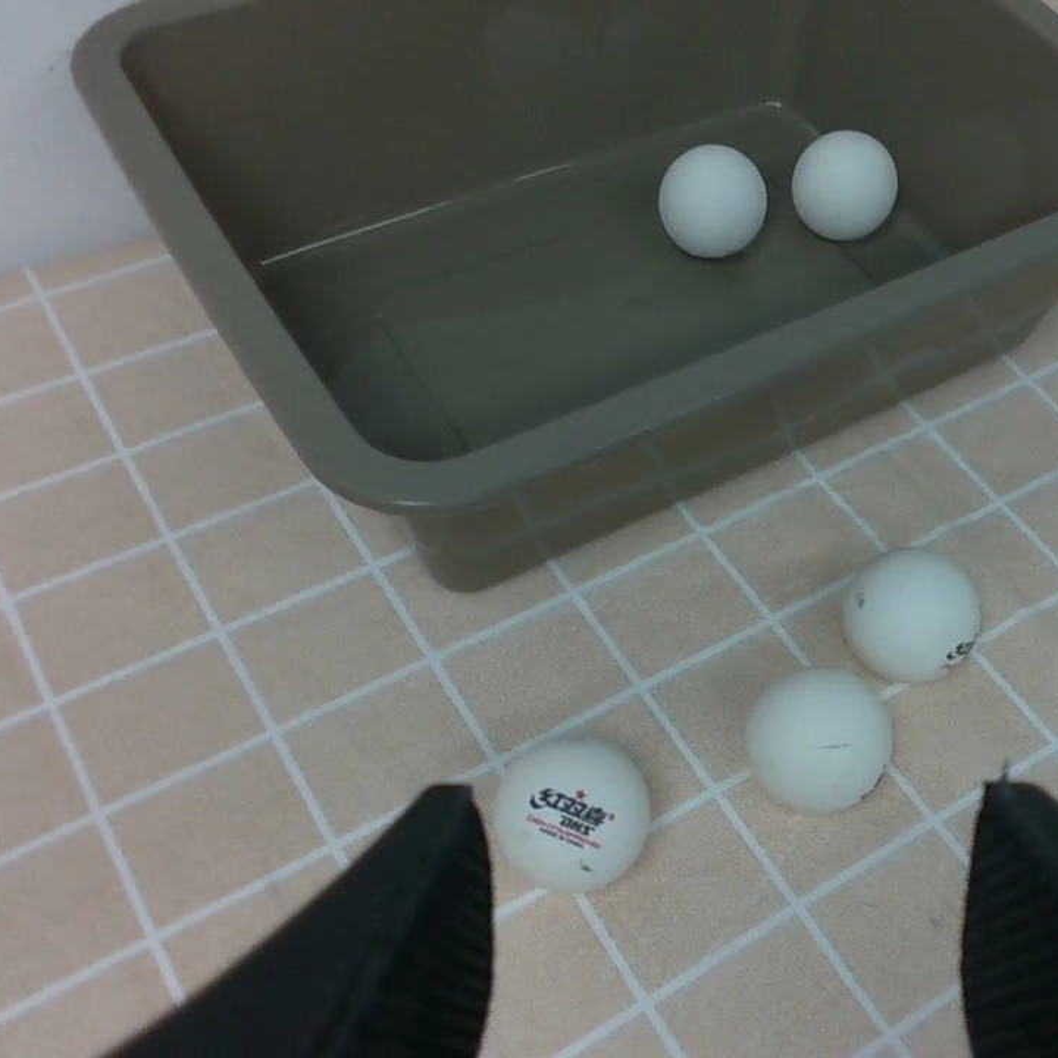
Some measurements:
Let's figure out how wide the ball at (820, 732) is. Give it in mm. 39 millimeters
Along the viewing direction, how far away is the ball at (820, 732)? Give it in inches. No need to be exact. 13 inches
